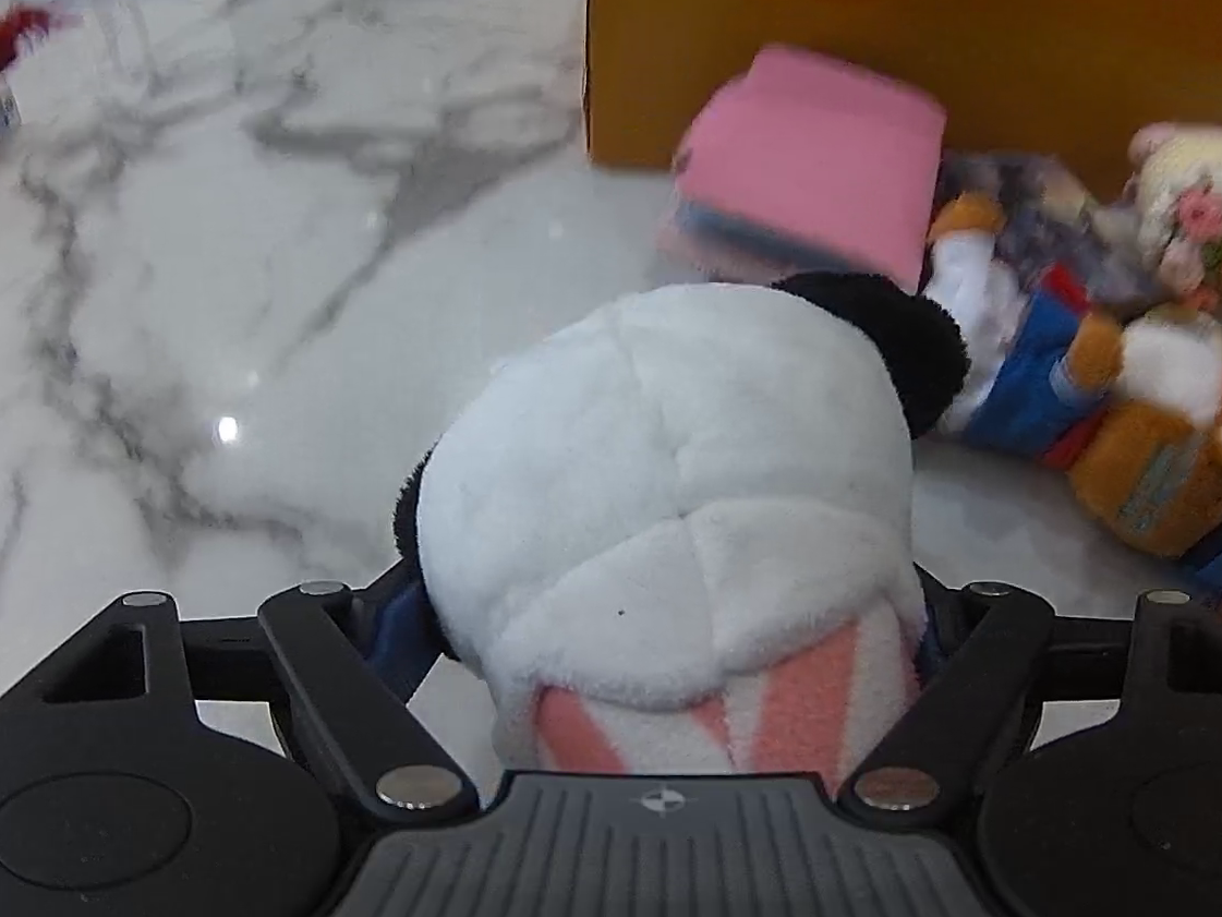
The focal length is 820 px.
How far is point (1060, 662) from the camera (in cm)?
8.2
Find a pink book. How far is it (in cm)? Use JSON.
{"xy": [815, 164], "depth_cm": 22.9}
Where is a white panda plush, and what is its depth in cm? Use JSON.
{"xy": [668, 469], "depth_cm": 8.7}
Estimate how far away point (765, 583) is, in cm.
8.4
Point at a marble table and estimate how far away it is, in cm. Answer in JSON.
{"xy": [221, 284], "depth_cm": 26.7}
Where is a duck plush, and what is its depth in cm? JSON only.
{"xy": [1017, 327], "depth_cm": 19.1}
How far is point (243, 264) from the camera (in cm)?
27.5
